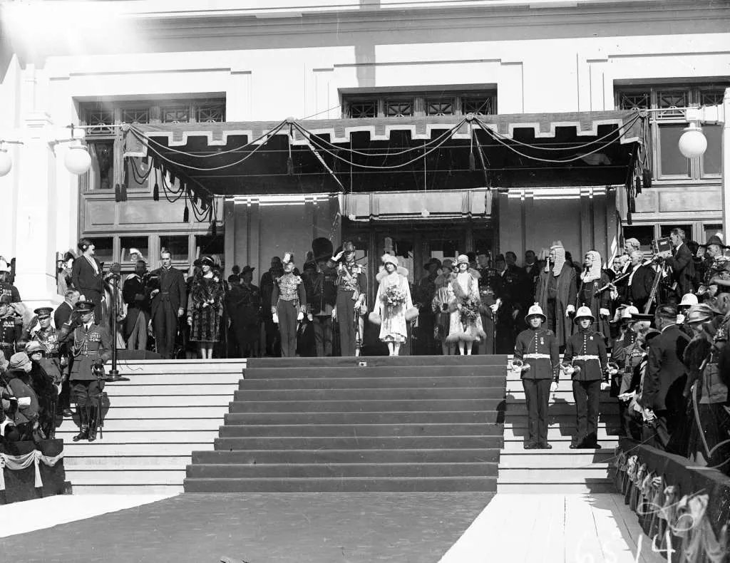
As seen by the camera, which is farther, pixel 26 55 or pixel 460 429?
pixel 26 55

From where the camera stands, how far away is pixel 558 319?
19516mm

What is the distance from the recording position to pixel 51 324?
717 inches

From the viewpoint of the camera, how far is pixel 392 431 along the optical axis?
648 inches

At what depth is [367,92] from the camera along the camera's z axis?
84.5ft

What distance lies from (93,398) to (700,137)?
10112mm

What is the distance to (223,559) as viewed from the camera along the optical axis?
8883 mm

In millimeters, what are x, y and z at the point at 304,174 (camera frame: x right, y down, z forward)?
(-1254, -2193, 23797)

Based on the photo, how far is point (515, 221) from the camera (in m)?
24.5

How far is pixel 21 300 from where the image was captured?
66.2 feet

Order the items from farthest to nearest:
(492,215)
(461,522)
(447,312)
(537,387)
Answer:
1. (492,215)
2. (447,312)
3. (537,387)
4. (461,522)

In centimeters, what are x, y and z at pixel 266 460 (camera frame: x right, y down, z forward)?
(-136, 248, 1602)

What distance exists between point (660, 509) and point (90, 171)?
19229 mm

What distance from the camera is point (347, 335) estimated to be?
2019 centimetres

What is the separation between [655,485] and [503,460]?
533cm

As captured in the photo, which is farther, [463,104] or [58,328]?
[463,104]

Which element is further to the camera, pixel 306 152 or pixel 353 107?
pixel 353 107

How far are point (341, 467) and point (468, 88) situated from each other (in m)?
12.4

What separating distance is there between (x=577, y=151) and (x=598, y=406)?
23.6ft

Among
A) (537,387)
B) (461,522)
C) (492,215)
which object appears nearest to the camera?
(461,522)

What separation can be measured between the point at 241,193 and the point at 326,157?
10.6ft

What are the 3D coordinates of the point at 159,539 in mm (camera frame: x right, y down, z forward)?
(-1921, 2414, 10805)

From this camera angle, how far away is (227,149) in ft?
70.8
